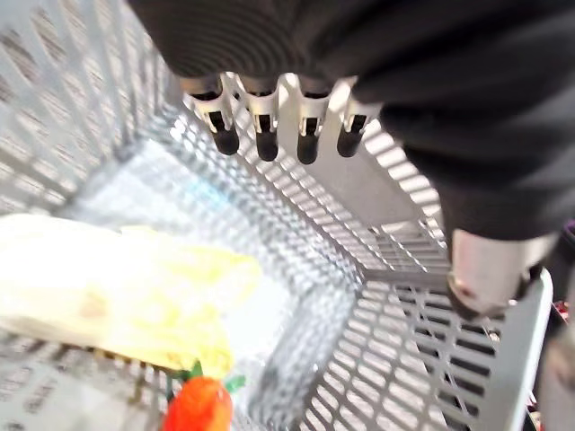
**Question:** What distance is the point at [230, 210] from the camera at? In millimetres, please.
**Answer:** Maybe 337 mm.

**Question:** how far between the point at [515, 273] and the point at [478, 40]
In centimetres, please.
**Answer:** Around 6.3 cm, point to point.

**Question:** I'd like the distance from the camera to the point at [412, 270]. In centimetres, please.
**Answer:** 32.1 cm or so.

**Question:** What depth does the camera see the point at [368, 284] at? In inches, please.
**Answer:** Looks like 14.8 in.

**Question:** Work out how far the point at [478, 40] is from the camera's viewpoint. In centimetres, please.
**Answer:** Close to 4.3 cm.

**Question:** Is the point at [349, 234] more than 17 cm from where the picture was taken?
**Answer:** yes

